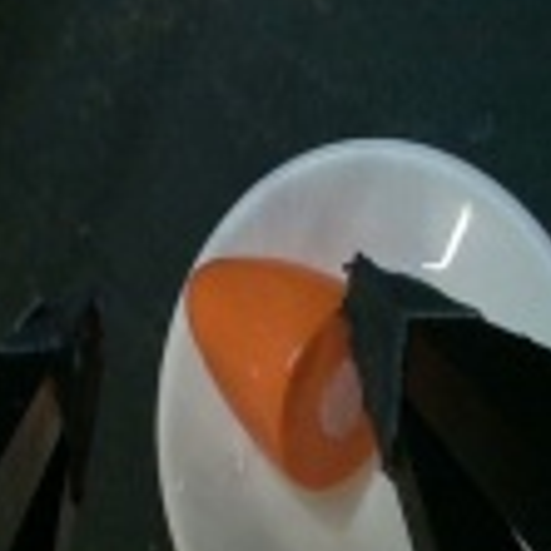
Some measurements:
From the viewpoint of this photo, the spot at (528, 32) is 17.8 cm away.
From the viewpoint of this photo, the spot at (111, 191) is 20.3 cm away.
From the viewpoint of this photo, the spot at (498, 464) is 9.5 cm away.
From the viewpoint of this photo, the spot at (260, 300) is 17.3 cm away.
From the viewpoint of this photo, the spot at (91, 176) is 20.5 cm away.
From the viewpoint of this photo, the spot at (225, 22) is 19.7 cm away.
